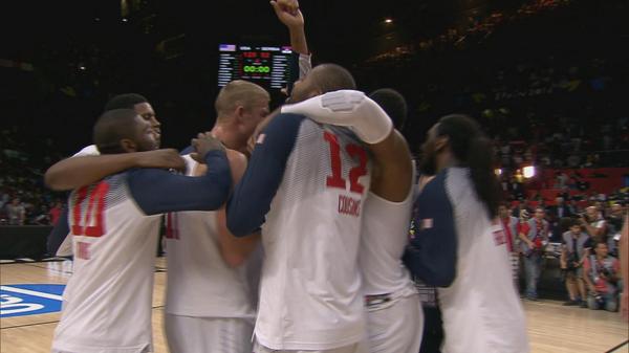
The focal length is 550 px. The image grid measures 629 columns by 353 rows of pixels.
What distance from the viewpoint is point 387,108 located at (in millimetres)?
1910

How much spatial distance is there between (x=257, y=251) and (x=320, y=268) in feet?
1.34

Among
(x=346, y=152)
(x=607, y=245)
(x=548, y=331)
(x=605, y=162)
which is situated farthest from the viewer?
(x=605, y=162)

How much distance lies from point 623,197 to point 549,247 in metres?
3.39

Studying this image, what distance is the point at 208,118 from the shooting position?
16.1m

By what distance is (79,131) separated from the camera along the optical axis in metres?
17.3

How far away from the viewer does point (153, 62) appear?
16.0 m

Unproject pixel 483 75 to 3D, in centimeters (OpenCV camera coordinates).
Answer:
(541, -322, 1758)

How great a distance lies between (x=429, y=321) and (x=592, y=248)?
20.7ft

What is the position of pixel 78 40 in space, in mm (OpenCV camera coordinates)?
(-7131, -4111, 16594)

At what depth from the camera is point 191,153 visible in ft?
6.13

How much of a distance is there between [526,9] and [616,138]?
4.34 metres

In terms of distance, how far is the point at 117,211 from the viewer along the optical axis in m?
1.64

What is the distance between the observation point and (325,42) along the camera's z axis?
48.6 ft

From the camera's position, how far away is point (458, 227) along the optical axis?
1779mm

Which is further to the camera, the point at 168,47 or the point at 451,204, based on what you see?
the point at 168,47

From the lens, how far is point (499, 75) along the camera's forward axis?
17.7m

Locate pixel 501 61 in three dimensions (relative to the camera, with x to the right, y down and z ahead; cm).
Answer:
(558, -344, 1641)

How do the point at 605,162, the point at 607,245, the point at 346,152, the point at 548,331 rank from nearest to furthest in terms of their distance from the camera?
the point at 346,152
the point at 548,331
the point at 607,245
the point at 605,162

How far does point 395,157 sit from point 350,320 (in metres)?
0.48

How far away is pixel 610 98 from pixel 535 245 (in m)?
9.81

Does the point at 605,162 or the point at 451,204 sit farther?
the point at 605,162

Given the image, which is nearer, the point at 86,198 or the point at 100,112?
the point at 86,198
